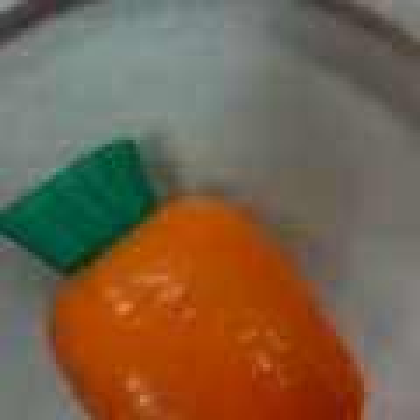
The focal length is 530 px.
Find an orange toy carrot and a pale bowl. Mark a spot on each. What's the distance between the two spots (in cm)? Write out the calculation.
Orange toy carrot: at (201, 306), depth ≈ 6.4 cm
Pale bowl: at (288, 113), depth ≈ 8.3 cm
Difference in the image plane ≈ 3.0 cm
Depth difference = 8.3 - 6.4 = 1.9 cm
Total distance = sqrt(difference in the image plane^2 + depth difference^2) = sqrt(3.0^2 + 1.9^2) = 3.6 cm
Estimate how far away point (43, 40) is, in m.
0.08
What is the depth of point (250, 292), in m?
0.07
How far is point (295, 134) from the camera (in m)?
0.08
